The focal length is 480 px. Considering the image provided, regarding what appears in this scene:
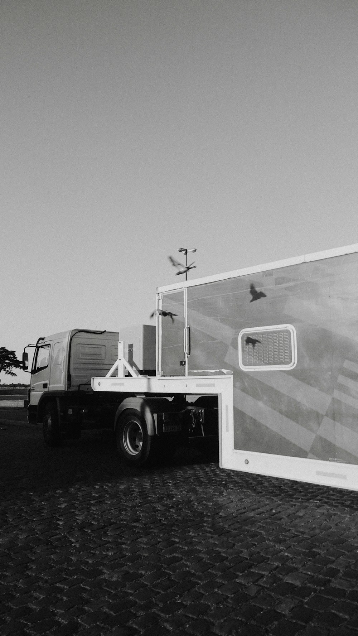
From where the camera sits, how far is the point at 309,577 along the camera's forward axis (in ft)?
12.3

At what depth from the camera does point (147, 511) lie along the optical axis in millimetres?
5680

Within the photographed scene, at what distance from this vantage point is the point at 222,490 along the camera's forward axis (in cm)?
680

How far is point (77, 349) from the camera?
11.2 metres

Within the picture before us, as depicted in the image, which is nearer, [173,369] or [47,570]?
[47,570]

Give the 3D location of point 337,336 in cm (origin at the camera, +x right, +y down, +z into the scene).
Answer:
(177, 20, 534)

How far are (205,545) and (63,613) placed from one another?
1652mm

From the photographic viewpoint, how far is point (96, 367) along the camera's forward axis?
1158 cm

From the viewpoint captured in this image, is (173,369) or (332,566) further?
(173,369)

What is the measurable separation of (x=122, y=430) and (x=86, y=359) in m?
3.16

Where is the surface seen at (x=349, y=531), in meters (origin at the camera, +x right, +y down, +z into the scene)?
(1.75, 2.19, 4.91)

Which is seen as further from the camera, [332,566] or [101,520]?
[101,520]

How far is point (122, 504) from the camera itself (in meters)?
6.05

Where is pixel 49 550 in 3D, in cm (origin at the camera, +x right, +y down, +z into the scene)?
(-120, 216, 444)

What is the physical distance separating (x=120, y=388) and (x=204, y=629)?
596cm

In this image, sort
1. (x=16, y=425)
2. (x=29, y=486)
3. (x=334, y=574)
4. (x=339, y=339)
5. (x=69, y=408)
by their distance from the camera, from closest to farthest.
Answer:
(x=334, y=574), (x=339, y=339), (x=29, y=486), (x=69, y=408), (x=16, y=425)

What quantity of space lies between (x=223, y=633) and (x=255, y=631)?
0.66ft

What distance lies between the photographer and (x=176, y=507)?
19.3ft

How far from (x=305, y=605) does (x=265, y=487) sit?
12.1 ft

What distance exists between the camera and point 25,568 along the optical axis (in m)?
4.02

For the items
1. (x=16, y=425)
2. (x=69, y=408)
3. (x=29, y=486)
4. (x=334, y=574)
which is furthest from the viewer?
(x=16, y=425)

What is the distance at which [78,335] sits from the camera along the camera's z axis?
11305mm

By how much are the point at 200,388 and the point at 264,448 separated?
57.8 inches
